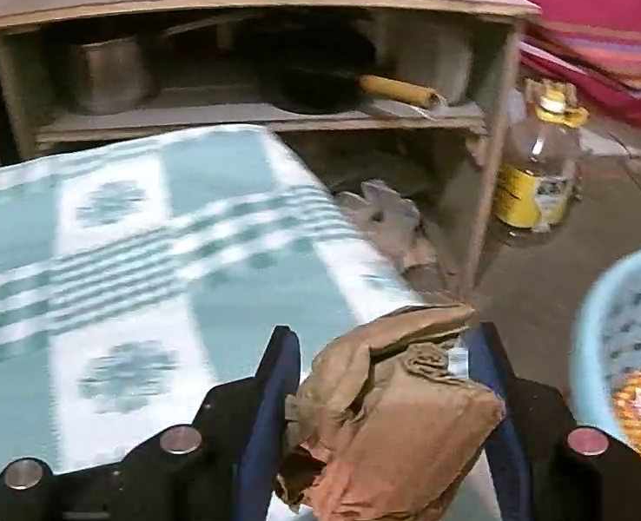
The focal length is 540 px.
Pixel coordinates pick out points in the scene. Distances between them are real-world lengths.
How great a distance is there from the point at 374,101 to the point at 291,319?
0.584 m

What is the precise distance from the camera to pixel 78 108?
30.30 inches

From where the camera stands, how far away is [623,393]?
0.329 meters

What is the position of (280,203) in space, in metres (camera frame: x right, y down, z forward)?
(-0.026, -0.037, 0.349)

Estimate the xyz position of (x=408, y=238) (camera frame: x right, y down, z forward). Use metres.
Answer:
(0.161, -0.040, 0.975)

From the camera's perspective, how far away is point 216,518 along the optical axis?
0.068 metres

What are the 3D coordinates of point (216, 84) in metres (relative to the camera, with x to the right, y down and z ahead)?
(-0.176, -0.286, 0.843)

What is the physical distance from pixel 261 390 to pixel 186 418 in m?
0.151

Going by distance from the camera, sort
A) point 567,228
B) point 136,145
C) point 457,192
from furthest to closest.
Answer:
point 567,228 > point 457,192 > point 136,145

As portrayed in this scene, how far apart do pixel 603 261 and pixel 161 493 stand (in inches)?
46.96

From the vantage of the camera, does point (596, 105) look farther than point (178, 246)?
Yes

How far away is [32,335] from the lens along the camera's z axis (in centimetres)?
26.3

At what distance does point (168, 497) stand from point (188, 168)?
0.336 m

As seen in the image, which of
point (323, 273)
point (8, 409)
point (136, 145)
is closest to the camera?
point (8, 409)

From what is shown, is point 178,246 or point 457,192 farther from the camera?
point 457,192

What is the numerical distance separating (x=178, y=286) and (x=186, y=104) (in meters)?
0.577

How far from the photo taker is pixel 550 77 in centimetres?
113.7

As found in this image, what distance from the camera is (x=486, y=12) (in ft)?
2.064

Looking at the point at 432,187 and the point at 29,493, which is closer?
the point at 29,493

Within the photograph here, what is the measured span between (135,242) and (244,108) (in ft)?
1.674

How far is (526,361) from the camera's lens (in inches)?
34.39

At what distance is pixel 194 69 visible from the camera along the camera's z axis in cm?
88.2

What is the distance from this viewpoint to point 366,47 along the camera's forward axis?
79.2 cm
